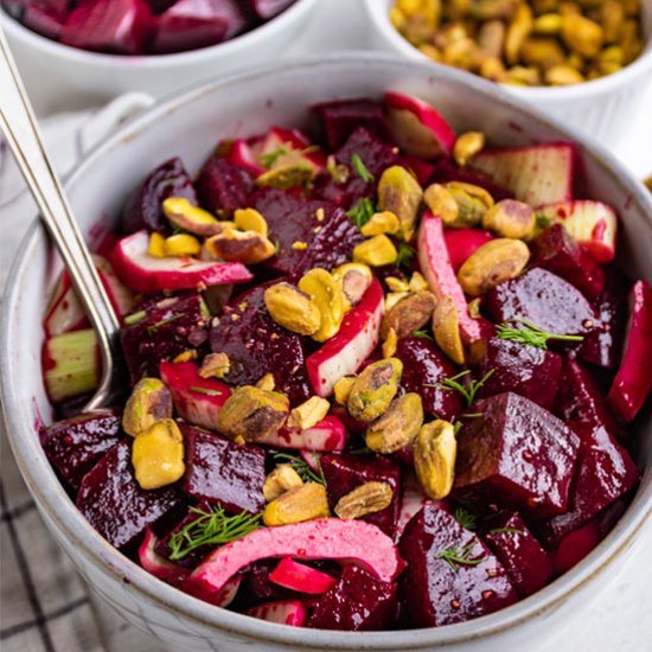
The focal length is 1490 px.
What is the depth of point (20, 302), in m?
0.38
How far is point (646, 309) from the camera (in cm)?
38.5
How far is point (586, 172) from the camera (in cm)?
41.5
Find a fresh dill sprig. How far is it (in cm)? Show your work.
Position in the image: (211, 530)
Edges: (170, 543), (261, 513)
Apparent size = √((261 − 170)² + (543 − 513)²) = 96 px
Real size ≈ 2.3 cm
Distance from the camera = focal length × real size ÷ apparent size = 1490 × 2.3 ÷ 96 = 35.7 cm
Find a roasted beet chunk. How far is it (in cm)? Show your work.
Position in the image: (517, 455)
Edges: (471, 421), (567, 492)
Apparent size = √((567 − 471)² + (492 − 421)²) = 119 px
Real size ≈ 2.8 cm
Distance from the camera = focal length × real size ÷ apparent size = 1490 × 2.8 ÷ 119 = 35.1 cm
